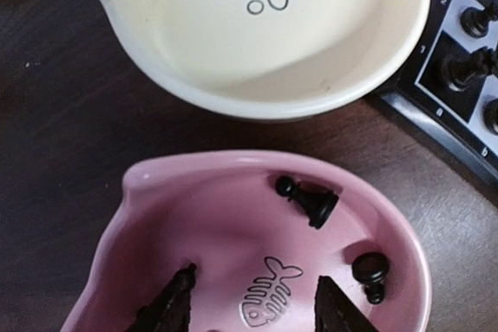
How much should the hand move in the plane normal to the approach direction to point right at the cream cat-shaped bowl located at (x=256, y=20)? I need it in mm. You'd move 1 millimetre right and 84 millimetres up.
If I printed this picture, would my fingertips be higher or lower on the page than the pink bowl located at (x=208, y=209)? The fingertips are lower in the picture.
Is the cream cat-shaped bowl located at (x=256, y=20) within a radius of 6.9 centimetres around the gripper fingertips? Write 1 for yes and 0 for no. 0
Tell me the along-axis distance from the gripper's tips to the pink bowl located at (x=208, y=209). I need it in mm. Something like 31 millimetres.
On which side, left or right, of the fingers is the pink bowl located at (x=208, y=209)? Pretty sure it's left.
